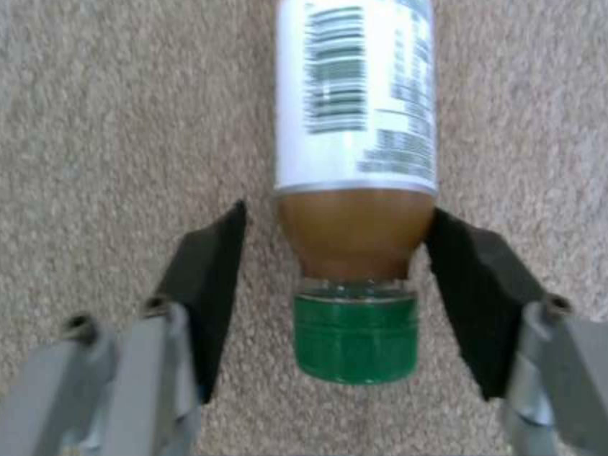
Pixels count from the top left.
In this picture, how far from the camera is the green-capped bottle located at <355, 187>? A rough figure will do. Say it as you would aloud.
Four inches
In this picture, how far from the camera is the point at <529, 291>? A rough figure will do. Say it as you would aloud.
Three inches
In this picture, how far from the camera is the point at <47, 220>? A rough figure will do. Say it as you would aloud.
Six inches
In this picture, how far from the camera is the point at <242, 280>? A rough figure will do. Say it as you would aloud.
Six inches
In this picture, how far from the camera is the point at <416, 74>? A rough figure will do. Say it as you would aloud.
Four inches
